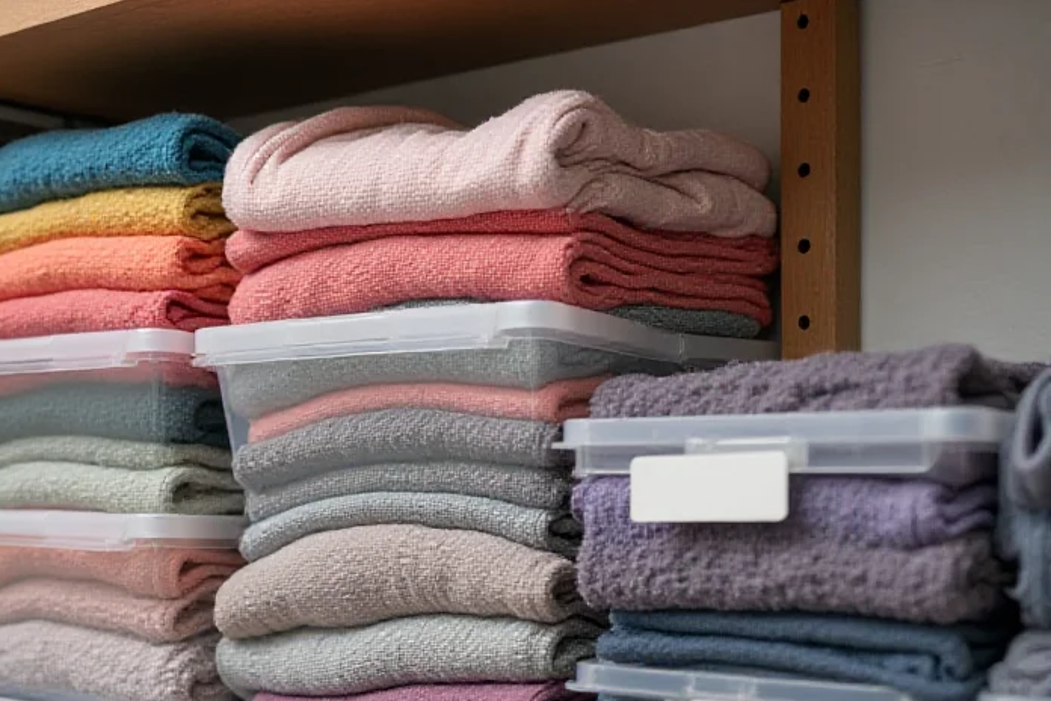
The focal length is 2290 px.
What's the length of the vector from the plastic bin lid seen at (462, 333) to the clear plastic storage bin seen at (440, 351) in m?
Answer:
0.03 m
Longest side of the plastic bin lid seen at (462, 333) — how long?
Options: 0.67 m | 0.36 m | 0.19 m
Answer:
0.36 m
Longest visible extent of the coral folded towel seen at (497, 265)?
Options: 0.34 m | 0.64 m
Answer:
0.34 m
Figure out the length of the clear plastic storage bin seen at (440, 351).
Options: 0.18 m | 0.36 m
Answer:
0.36 m
